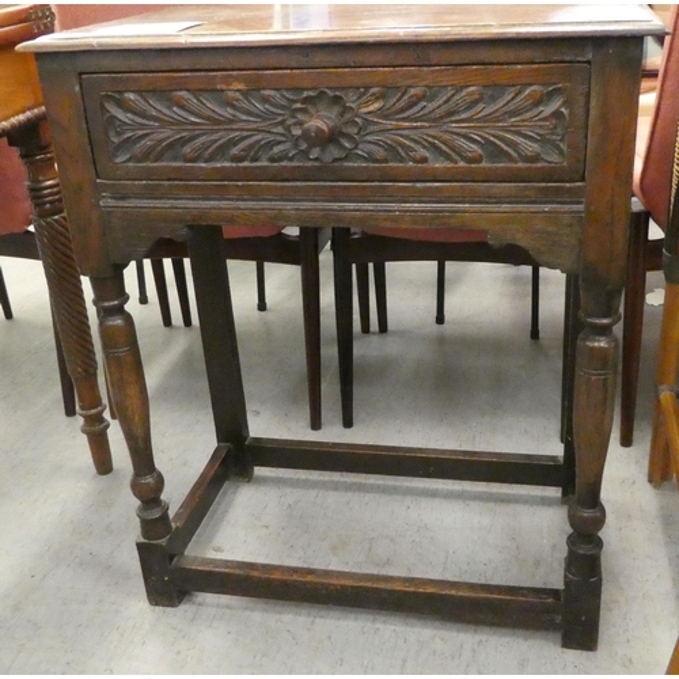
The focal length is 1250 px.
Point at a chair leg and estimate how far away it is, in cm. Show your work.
Position in the image: (632, 323)
Endpoints: (624, 446), (640, 212)
Apparent span = √((640 - 624)² + (446 - 212)²) = 235 px
Physical span ≈ 35.7 cm
Depth = focal length · physical span / apparent span = 1250 · 35.7 / 235 = 189.9 cm
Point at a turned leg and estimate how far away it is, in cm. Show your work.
Position in the image: (590, 467)
Endpoints: (581, 649), (600, 294)
Apparent span = √((600 - 581)² + (649 - 294)²) = 356 px
Physical span ≈ 42.3 cm
Depth = focal length · physical span / apparent span = 1250 · 42.3 / 356 = 148.5 cm
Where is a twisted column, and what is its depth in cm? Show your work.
Position in the image: (64, 283)
Endpoints: (29, 117), (105, 473)
Apparent span = √((105 - 29)² + (473 - 117)²) = 364 px
Physical span ≈ 53.4 cm
Depth = focal length · physical span / apparent span = 1250 · 53.4 / 364 = 183.4 cm
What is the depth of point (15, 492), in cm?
194.9
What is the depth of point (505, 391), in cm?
217.3
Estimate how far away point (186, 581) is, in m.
1.651
